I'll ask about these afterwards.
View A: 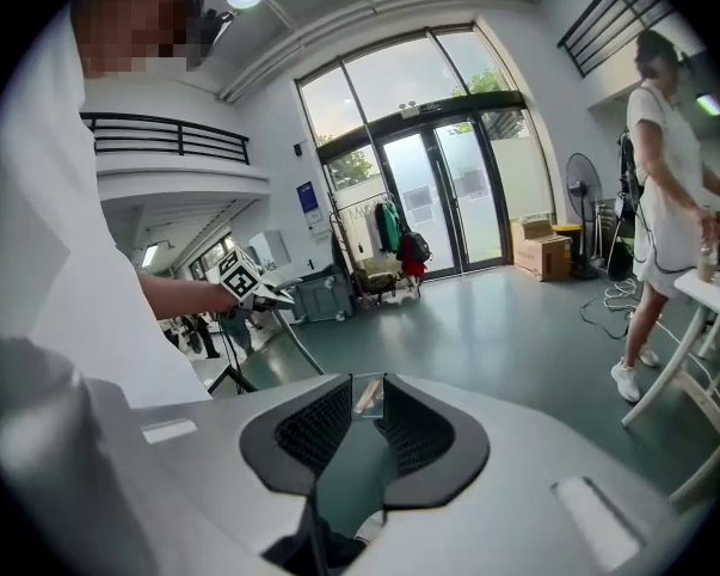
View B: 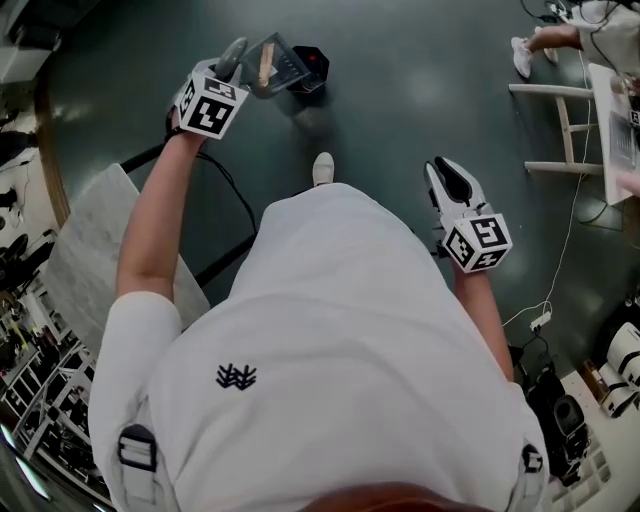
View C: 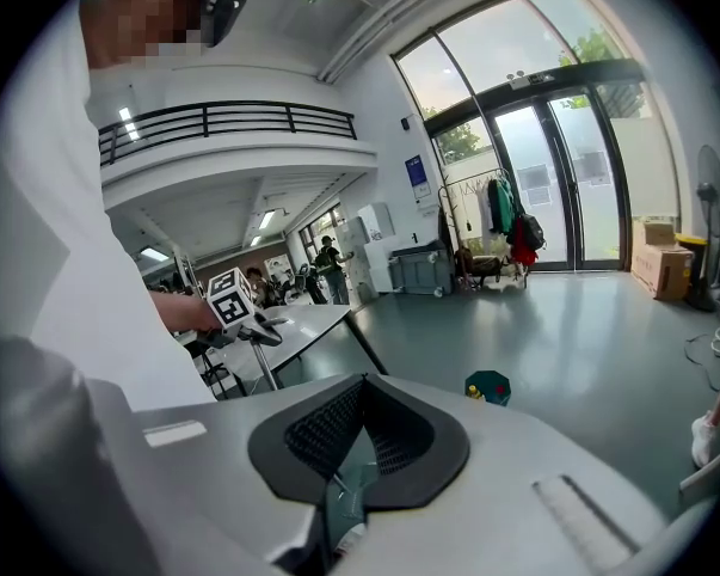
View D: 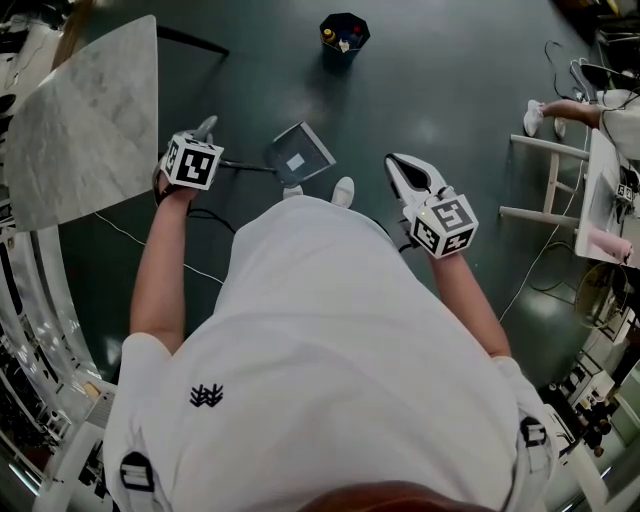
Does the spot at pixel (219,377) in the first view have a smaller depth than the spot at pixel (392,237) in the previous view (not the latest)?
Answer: Yes
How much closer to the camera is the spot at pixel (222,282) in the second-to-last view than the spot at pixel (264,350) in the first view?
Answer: 2.12 m
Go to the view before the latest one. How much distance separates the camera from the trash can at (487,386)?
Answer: Roughly 0.74 m
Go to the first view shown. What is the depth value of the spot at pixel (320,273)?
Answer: Roughly 2.67 m
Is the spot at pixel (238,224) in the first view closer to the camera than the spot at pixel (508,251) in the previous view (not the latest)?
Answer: No
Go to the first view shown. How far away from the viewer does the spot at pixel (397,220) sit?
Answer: Roughly 2.26 m
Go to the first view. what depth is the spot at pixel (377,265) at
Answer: Roughly 2.56 m
